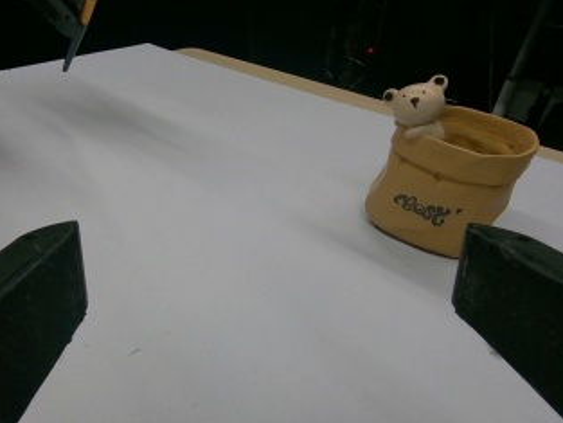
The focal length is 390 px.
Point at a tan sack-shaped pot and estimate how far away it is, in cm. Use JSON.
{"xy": [443, 184], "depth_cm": 22.8}
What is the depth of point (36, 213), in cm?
28.9
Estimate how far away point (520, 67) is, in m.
1.28
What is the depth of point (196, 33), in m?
1.38
